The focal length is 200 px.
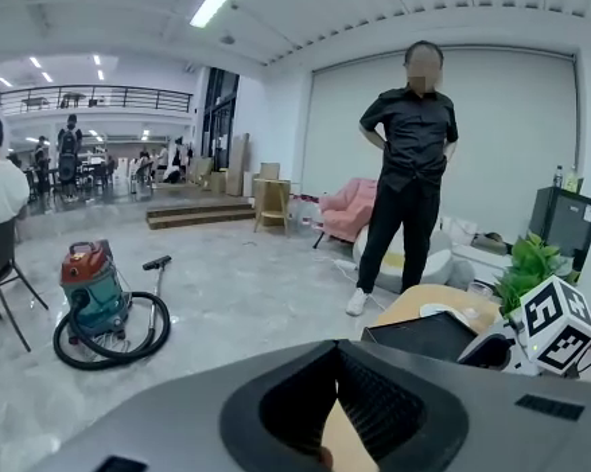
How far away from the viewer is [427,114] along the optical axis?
2.868 feet

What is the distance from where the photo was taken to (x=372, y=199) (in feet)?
7.207

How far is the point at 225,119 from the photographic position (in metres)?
5.214

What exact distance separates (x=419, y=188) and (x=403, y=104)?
502 millimetres

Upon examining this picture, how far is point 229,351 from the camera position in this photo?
36.24 inches

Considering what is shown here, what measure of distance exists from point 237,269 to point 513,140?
2.845m

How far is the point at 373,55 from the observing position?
2.089 m

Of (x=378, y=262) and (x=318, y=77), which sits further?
(x=318, y=77)

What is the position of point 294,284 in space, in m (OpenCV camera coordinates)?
(-0.015, 0.376, 1.567)

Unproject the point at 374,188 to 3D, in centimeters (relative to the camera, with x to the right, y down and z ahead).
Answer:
(92.1, -56.7, 225.1)

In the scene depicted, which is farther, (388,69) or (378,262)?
(388,69)

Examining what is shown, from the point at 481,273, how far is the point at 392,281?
1.007m

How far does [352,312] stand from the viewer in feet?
3.975

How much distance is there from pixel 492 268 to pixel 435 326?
181.0 centimetres

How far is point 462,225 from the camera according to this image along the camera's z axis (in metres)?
1.577

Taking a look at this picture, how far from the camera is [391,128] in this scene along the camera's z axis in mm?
1020

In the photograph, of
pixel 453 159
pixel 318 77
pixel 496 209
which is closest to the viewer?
pixel 496 209

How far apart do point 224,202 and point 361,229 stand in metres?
2.615

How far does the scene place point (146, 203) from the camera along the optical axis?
10.418 ft

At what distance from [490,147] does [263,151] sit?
3.543 metres

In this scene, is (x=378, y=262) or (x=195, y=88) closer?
(x=378, y=262)

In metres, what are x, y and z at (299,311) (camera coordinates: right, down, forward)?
(0.017, 0.476, 1.248)

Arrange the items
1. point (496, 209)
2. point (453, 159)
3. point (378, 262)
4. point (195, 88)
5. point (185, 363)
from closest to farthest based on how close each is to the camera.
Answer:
point (185, 363) < point (378, 262) < point (496, 209) < point (453, 159) < point (195, 88)
